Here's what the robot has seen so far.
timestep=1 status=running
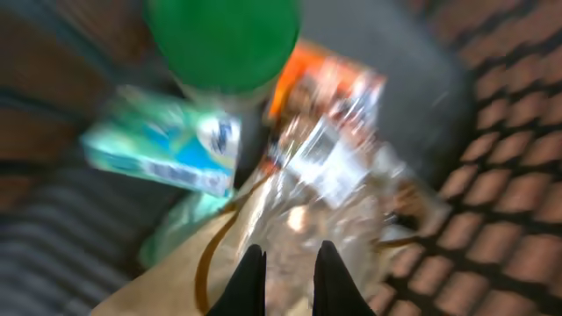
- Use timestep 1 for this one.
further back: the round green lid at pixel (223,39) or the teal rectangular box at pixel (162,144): teal rectangular box
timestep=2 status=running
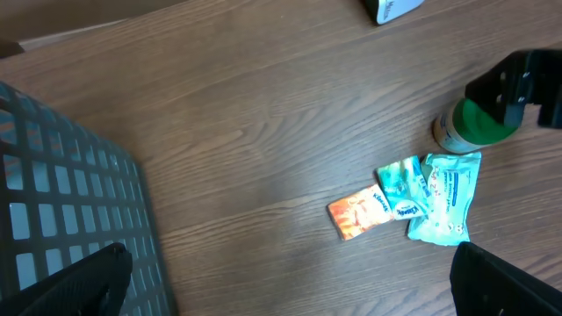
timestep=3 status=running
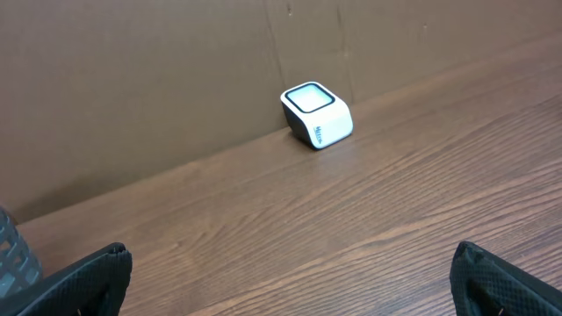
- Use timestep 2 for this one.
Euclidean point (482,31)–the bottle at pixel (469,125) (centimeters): 21.0
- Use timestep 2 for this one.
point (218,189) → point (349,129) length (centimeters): 21.6
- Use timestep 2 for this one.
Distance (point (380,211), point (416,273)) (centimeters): 10.2
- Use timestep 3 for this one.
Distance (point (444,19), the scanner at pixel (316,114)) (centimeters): 39.7
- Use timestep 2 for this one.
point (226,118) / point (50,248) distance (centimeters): 28.5
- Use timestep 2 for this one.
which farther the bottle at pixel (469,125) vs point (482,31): point (482,31)
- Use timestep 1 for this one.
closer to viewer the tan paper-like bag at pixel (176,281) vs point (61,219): tan paper-like bag at pixel (176,281)
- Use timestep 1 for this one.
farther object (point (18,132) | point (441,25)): point (441,25)
